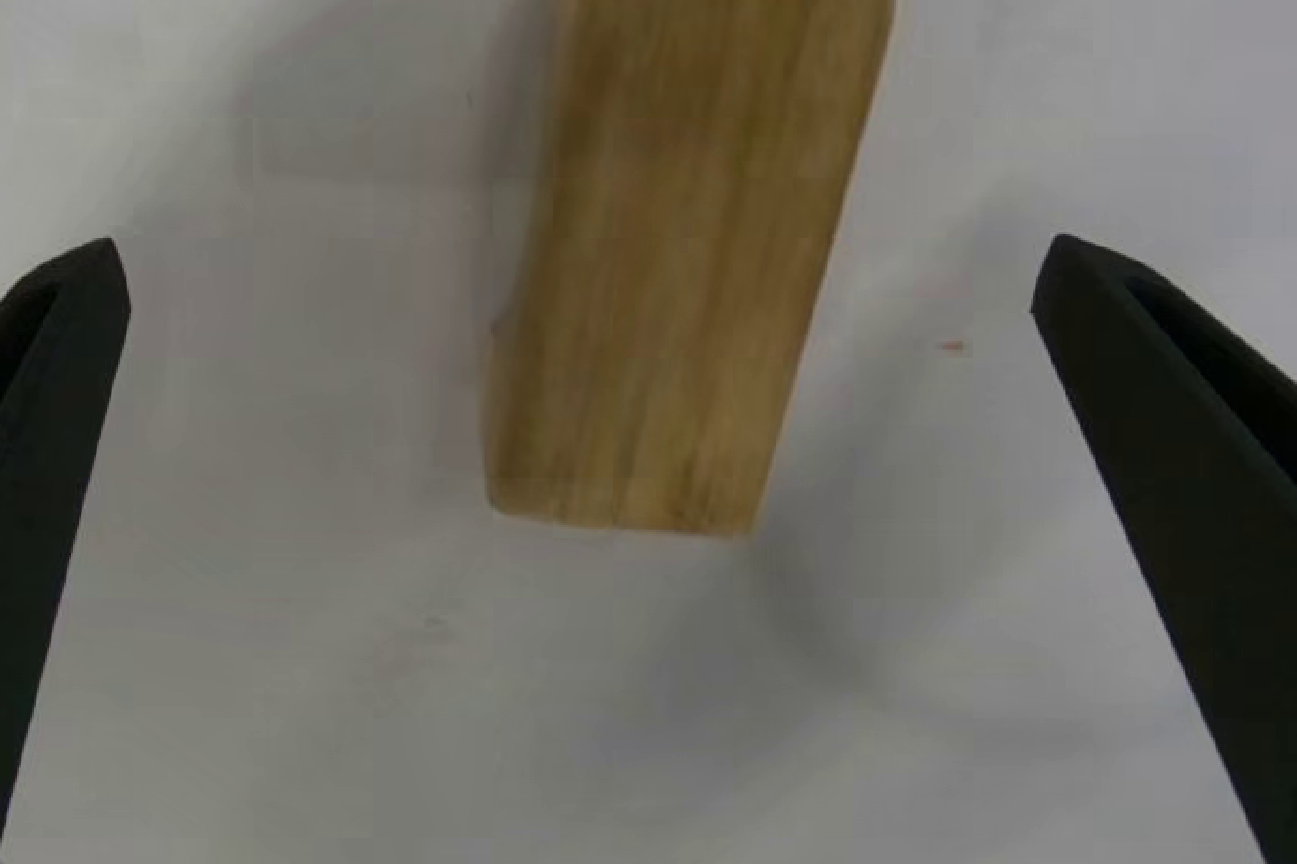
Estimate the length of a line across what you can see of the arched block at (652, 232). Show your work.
Real size ≈ 3.0 cm
Edge pixels: (531, 210), (826, 264)
Size in the image = √((826 - 531)² + (264 - 210)²) = 300 px
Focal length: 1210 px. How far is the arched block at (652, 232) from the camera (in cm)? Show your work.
Depth = focal length · real size / size in the image = 1210 · 3.0 / 300 = 12.1 cm
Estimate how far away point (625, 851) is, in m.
0.193
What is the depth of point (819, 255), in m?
0.122
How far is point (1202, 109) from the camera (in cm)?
14.8
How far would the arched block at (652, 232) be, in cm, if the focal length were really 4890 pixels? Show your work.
Depth = focal length · real size / size in the image = 4890 · 3.0 / 300 = 48.9 cm
